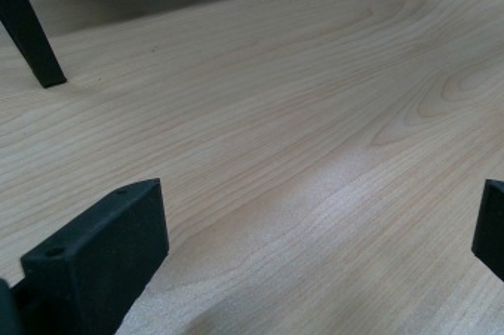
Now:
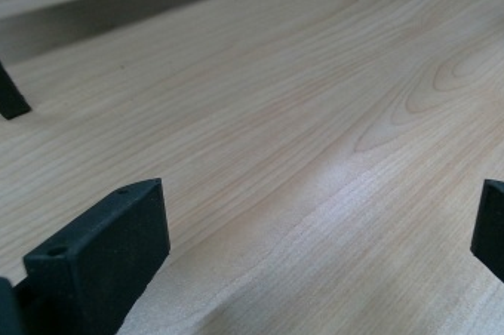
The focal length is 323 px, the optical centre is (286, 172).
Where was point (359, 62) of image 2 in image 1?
[375, 69]
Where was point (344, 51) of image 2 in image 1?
[361, 57]
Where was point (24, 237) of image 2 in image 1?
[66, 193]
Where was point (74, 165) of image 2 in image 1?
[111, 134]
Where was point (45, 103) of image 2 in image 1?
[80, 76]
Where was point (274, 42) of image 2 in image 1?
[297, 43]
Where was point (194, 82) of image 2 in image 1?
[223, 71]
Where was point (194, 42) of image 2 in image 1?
[222, 35]
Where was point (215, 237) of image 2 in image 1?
[247, 208]
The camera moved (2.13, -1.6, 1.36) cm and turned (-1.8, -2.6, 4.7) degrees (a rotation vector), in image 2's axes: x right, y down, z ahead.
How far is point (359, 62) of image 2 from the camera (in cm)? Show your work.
Match in image 1: (375, 69)
Lens distortion: small
Corrected for the turn = (375, 69) rotated by (1.8, 2.6, -4.7) degrees = (383, 49)
Parallax in x = 383 - 359 = 24 px
Pixels from centre = 383 - 286 = 97 px
Depth = (focal length * move right - pixels from centre * move ahead) / parallax = (323 * 2.13 - 97 * 1.36) / 24 = (687.99 - 131.92) / 24 = 556.07 / 24 = 23.2 cm
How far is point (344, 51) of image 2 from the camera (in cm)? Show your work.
Match in image 1: (361, 57)
Lens distortion: small
Corrected for the turn = (361, 57) rotated by (1.8, 2.6, -4.7) degrees = (367, 38)
Parallax in x = 367 - 344 = 23 px
Pixels from centre = 367 - 286 = 81 px
Depth = (focal length * move right - pixels from centre * move ahead) / parallax = (323 * 2.13 - 81 * 1.36) / 23 = (687.99 - 110.16) / 23 = 577.83 / 23 = 25.1 cm
